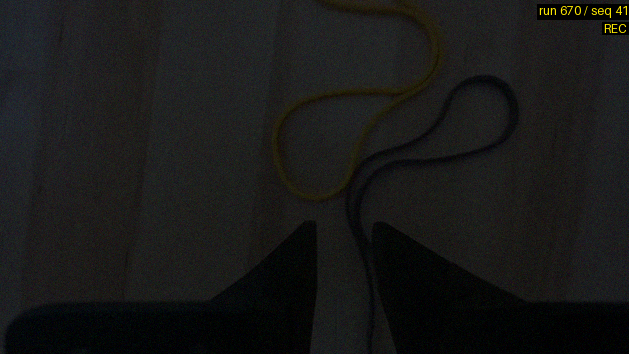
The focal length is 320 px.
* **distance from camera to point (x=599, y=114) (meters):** 0.12
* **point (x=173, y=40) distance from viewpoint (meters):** 0.12
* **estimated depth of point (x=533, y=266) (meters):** 0.12
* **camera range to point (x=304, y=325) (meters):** 0.08
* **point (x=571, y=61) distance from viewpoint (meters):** 0.12
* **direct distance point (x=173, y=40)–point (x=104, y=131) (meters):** 0.04
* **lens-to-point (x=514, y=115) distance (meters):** 0.12
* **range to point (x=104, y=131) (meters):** 0.12
